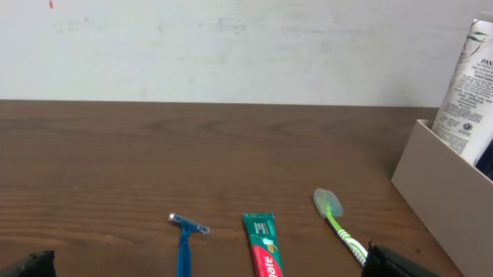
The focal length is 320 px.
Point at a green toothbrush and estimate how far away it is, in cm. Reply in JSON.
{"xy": [327, 204], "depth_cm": 36.7}
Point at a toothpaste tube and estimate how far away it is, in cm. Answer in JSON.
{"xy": [257, 220], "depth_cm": 34.1}
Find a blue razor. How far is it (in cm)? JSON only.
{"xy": [188, 225], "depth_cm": 33.9}
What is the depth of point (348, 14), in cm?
55.0
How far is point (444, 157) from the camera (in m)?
0.328
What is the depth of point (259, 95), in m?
0.624
